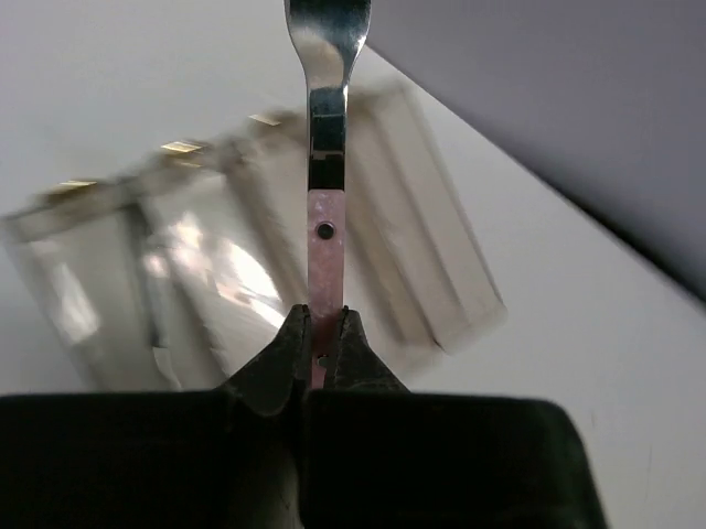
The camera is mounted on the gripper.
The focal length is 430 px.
With pixel column 21, row 36 set to zero depth, pixel column 620, row 390 sits at 19.2 centimetres.
In this image, the depth of pixel column 378, row 228 is roughly 42.0 centimetres.
Straight-line distance, pixel column 378, row 228 to pixel column 94, row 160: 24.9 centimetres.
The camera sees pixel column 193, row 227 at a depth of 35.9 centimetres.
